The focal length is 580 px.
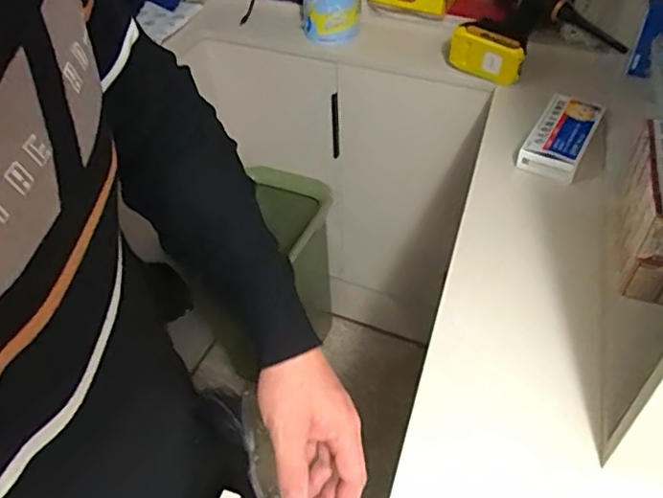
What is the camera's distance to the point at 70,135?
0.258 meters

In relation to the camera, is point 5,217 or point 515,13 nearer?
point 5,217

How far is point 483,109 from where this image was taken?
0.980m

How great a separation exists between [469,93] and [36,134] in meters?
0.860

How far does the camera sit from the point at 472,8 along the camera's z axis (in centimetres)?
108.1

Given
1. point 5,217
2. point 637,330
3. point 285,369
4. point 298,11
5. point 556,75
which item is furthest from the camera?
point 298,11

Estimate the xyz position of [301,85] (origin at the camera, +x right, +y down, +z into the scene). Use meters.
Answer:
(-0.059, -0.322, 1.141)

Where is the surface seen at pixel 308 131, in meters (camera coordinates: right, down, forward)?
(-0.049, -0.245, 1.209)

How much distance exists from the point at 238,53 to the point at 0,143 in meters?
0.999

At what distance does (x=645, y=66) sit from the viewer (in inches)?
35.07

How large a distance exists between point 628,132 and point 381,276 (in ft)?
2.305

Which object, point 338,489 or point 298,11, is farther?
point 298,11

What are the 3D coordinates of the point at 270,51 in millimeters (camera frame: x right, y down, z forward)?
(-118, -385, 1128)

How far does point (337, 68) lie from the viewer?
3.499ft

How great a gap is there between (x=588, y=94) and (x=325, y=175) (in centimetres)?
55.4

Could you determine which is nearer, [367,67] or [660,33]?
[660,33]

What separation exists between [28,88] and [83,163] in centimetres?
4.3

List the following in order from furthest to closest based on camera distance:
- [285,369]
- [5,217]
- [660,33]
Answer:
[660,33], [285,369], [5,217]

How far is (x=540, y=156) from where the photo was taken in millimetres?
768

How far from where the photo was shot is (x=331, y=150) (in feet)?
3.967

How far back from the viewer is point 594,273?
0.678 m

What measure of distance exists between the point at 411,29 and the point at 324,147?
0.984 ft

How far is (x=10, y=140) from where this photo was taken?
0.226 m
